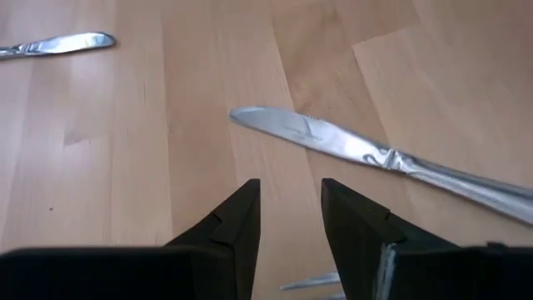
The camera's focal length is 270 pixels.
Numbering the items starting from the image's right edge, which gets number 1, the silver table knife at <87, 41> or the shiny handle at <508, 198>?
the shiny handle

If the shiny handle at <508, 198> tows the silver table knife at <87, 41> behind it, which way is the pair heading in the image, left or right?
right

Which would a tape measure from the camera show a smaller reading for, the silver table knife at <87, 41> or the shiny handle at <508, 198>?
the shiny handle

If a background remover erased everything farther away than the nearer of the shiny handle at <508, 198> and the silver table knife at <87, 41>, would the shiny handle at <508, 198> survive?
yes

If you crop this photo from the bottom edge upward, is the shiny handle at <508, 198> the last of the two to be cut away, compared with the silver table knife at <87, 41>?
no

In standard image coordinates, where y grows downward, which of the shiny handle at <508, 198> or the silver table knife at <87, 41> has the smaller y value?
the silver table knife

